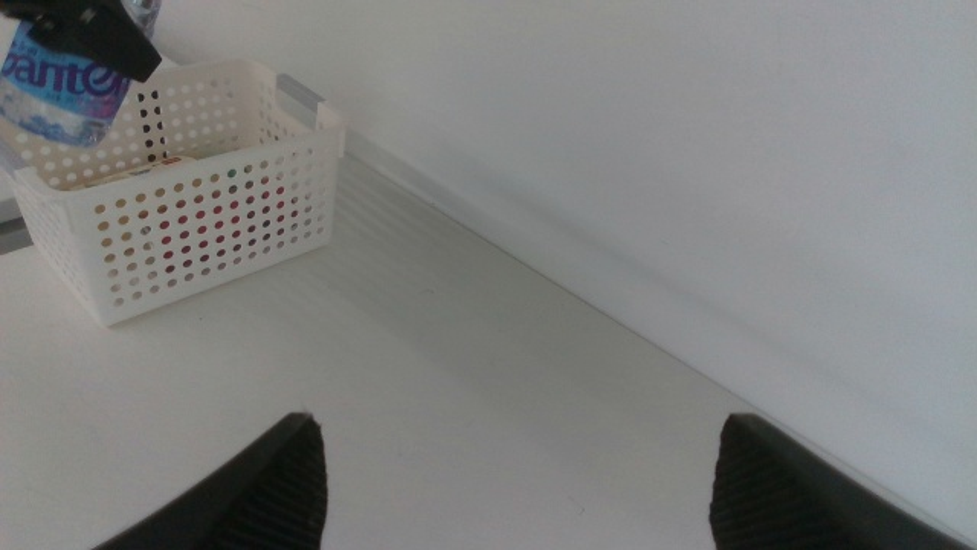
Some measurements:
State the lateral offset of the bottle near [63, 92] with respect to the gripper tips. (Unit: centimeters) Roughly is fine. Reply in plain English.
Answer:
With respect to the gripper tips, the lateral displacement of the bottle near [63, 92] is 26 cm to the left.
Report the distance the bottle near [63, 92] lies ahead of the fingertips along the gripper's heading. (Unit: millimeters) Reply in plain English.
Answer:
Only counting the approach direction, the bottle near [63, 92] is forward of the fingertip plane by 324 mm.
